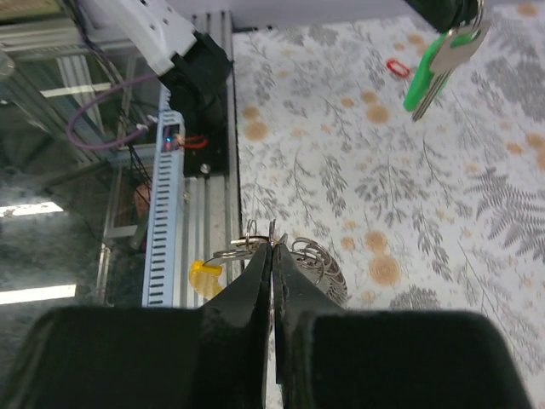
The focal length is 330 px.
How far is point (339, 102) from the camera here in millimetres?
561

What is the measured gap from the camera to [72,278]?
44.8cm

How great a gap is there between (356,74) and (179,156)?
34.0cm

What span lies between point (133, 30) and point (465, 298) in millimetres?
517

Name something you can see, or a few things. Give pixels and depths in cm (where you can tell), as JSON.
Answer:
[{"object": "red-headed key", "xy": [395, 66], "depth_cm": 59.2}, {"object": "rings", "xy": [317, 256]}, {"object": "green key", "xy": [433, 75], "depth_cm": 14.1}]

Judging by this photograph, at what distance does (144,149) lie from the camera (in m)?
0.54

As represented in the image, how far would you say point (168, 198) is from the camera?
49.5cm

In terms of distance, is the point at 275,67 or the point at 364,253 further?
the point at 275,67

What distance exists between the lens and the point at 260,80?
0.59m

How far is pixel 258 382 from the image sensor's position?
6.6 centimetres

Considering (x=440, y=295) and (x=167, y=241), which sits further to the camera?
(x=167, y=241)

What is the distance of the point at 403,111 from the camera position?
547 mm

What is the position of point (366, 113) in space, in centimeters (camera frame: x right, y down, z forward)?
(15.0, -15.6, 54.8)

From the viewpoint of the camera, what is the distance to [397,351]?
32 mm

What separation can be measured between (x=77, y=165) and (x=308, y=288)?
55.7cm

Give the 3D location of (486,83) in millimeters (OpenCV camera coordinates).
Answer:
(362, -215, 565)

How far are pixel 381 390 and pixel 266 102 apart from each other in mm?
576

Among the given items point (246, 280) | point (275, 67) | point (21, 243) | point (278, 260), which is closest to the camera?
point (246, 280)
